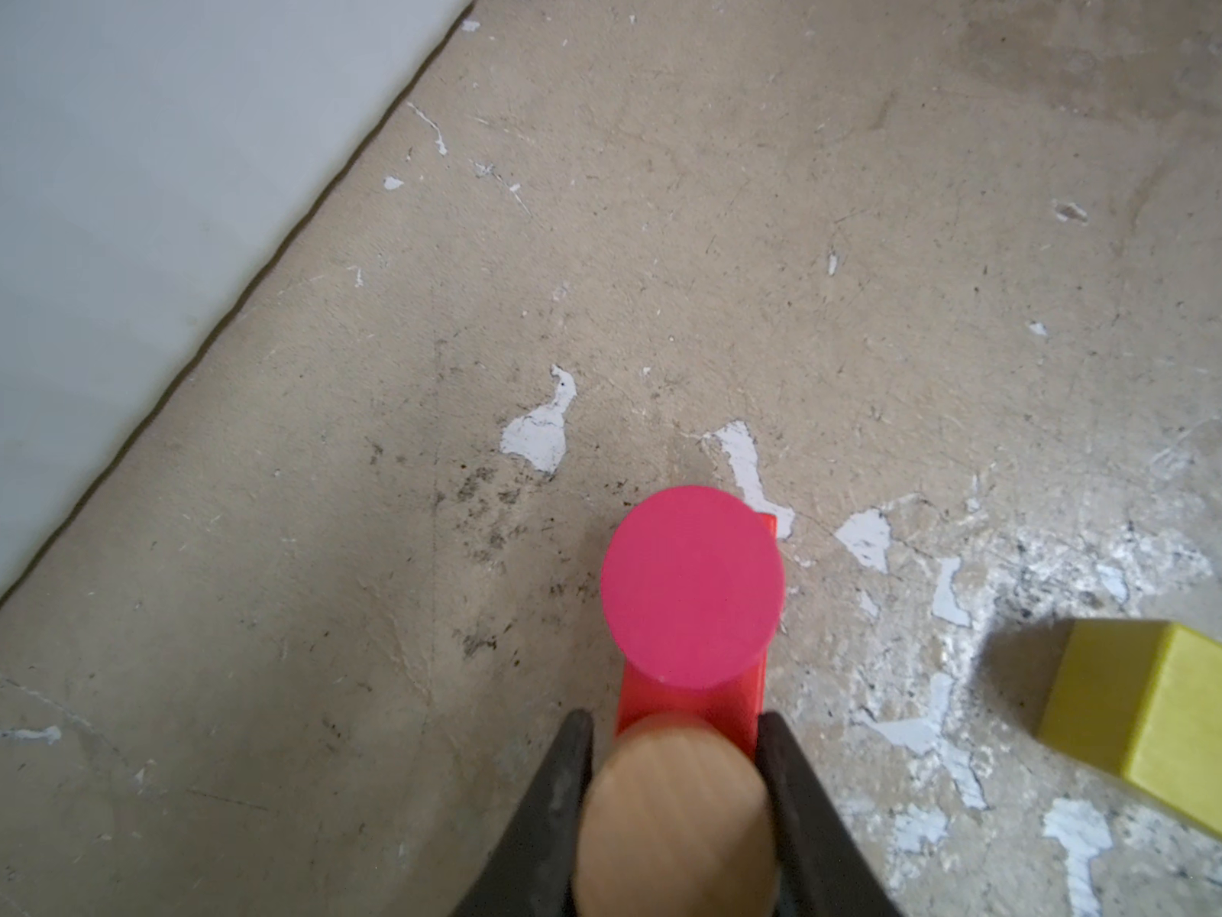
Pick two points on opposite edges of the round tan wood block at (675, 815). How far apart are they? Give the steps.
Physical size ≈ 2.7 cm
Edge pixels: (583, 815), (771, 815)
Apparent size = 771 − 583 = 188 px
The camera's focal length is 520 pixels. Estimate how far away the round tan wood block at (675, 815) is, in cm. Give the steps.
Distance from the camera = focal length × physical size ÷ apparent size = 520 × 2.7 ÷ 188 = 7.5 cm
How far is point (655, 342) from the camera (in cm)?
15.9
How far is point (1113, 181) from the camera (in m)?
0.154
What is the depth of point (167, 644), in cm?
15.4
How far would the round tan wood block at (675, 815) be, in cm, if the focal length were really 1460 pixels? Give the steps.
Distance from the camera = focal length × physical size ÷ apparent size = 1460 × 2.7 ÷ 188 = 21.0 cm
